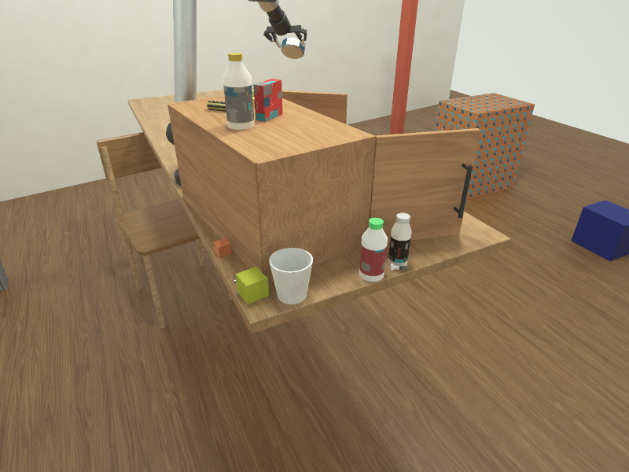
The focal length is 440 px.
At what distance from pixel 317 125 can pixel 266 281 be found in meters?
0.389

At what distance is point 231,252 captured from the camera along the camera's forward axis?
106.4 cm

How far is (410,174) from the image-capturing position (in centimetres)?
101.8

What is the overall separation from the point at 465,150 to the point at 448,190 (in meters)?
0.104

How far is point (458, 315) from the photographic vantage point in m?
2.255

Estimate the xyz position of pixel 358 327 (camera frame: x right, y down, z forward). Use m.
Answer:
(0.218, 0.457, 2.172)

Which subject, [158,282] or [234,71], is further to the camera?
[158,282]

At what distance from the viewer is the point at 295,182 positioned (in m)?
0.887

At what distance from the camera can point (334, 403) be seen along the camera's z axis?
1791mm

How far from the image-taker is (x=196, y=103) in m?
1.191

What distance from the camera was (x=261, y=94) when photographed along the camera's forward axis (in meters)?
1.016

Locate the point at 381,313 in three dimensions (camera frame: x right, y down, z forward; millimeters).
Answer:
(349, 402, 2262)

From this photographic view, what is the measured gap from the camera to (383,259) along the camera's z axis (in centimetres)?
95.4

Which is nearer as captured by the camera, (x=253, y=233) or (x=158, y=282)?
(x=253, y=233)

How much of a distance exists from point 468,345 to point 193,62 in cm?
169.6

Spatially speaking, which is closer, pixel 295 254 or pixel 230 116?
pixel 295 254

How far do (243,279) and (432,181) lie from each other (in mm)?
505
